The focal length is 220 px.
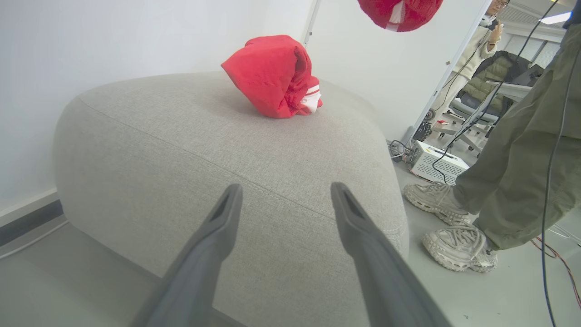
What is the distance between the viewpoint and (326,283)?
0.842 feet

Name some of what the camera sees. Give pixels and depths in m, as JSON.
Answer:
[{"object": "large grey woven-fabric seat", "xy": [227, 145], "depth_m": 0.286}]

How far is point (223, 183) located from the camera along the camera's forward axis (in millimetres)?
261

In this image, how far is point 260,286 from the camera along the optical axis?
28.1 centimetres

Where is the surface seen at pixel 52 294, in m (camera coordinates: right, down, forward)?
(-0.425, 0.214, 0.360)

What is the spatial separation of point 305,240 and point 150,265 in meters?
0.253

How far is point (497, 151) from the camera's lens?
704 millimetres

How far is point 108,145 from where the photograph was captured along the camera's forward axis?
279mm

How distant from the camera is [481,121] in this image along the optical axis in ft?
5.913

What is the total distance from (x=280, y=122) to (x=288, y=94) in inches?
1.94

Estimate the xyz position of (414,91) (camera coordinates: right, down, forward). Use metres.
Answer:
(0.732, -0.495, 1.320)

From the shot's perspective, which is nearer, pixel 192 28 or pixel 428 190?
pixel 192 28

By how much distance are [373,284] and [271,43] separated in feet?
1.124

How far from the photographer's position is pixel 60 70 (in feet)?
1.249

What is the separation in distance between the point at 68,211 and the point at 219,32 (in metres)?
0.666

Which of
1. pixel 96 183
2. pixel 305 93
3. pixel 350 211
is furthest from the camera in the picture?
pixel 305 93

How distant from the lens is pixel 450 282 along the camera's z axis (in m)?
0.689

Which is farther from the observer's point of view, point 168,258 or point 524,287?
point 524,287
